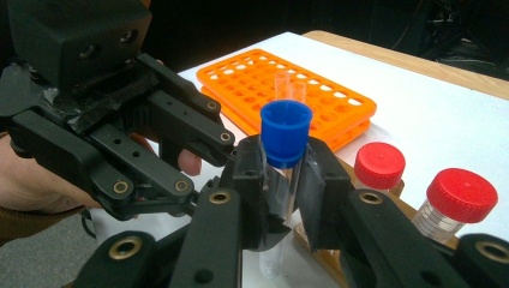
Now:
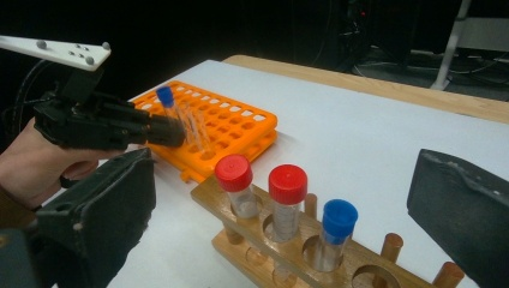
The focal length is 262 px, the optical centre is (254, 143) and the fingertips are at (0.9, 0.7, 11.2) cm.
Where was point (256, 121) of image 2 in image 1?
[351, 105]
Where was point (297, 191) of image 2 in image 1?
[482, 208]
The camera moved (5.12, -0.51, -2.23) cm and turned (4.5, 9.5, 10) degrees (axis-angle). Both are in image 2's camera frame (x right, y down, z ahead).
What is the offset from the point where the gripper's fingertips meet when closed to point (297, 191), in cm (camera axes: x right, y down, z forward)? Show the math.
Same point in image 1: (482, 208)
Lens distortion: small
Corrected for the turn = (482, 208) rotated by (-4.5, -9.5, -10) degrees = (426, 188)
Parallax in x = 426 − 297 = 129 px
Pixels from centre = 426 − 254 = 172 px
Depth = (focal length × move right − pixels from centre × move ahead) / parallax = (262 × 5.12 − 172 × (-2.23)) / 129 = (1341.44 − (-383.56)) / 129 = 1725 / 129 = 13.4 cm
Right of the camera = (x − centre x) × depth / focal length = (297 − 254) × 13.4 / 262 = 2.2 cm
Down from the camera = (y − centre y) × depth / focal length = (191 − 143) × 13.4 / 262 = 2.5 cm
From the fingertips = (right, down, depth) − fingertips = (2.2, 2.5, 13.4) − (0.9, 0.7, 11.2) = (1.3, 1.8, 2.2) cm
Would closing now pinch that exact spot? no
